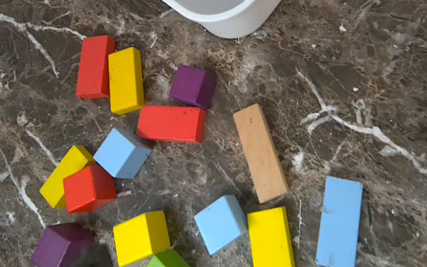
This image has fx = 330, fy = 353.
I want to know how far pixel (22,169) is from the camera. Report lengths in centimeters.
approximately 38.8 cm
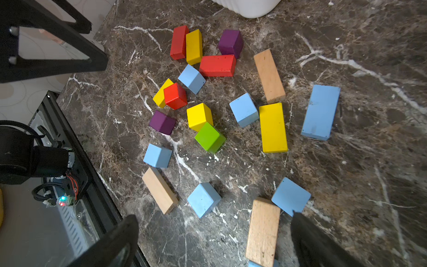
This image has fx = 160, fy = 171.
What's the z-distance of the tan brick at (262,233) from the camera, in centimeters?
approximately 17.2 cm
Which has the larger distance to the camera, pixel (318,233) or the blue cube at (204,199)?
the blue cube at (204,199)
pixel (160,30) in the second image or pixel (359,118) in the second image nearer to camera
pixel (359,118) in the second image
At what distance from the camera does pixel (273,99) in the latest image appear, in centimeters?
approximately 21.5 cm
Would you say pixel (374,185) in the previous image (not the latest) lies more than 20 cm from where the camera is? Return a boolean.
true
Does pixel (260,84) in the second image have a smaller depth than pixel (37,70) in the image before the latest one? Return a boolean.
true
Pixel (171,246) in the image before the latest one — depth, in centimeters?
approximately 31.4 cm
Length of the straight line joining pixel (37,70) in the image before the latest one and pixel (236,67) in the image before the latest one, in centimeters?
approximately 23.6 cm
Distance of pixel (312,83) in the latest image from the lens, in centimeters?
approximately 21.3 cm
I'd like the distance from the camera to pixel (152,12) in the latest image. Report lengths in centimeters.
approximately 39.2 cm
